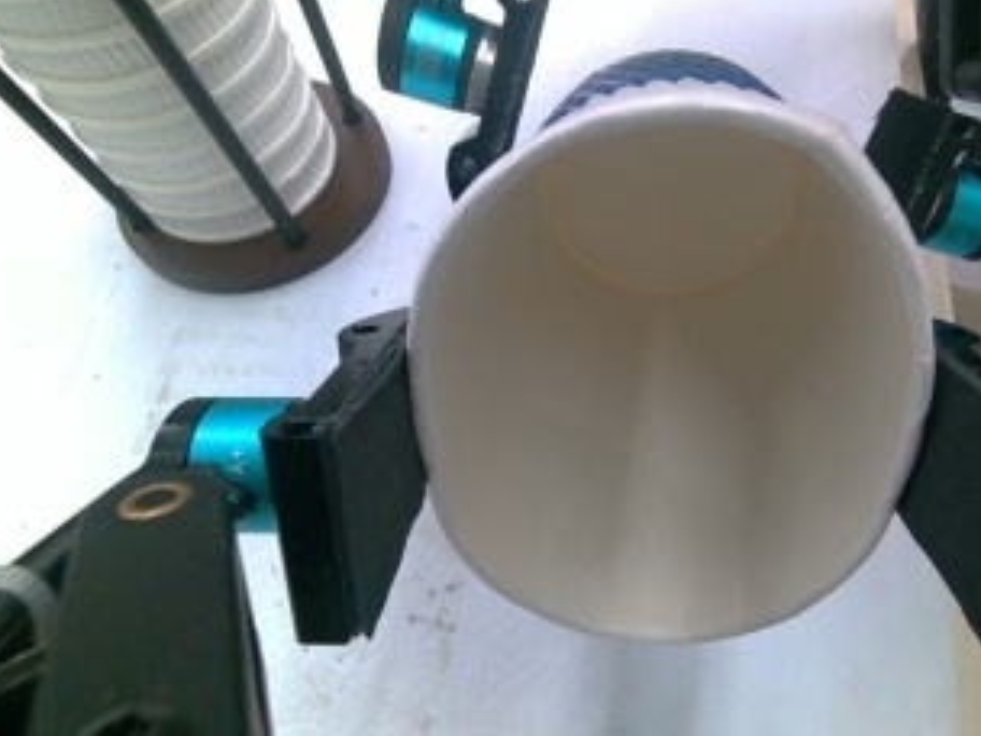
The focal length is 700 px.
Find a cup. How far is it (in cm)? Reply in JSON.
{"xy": [669, 343], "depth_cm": 14.9}
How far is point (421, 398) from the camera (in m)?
0.089
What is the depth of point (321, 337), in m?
0.255
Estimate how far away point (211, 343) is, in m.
0.256
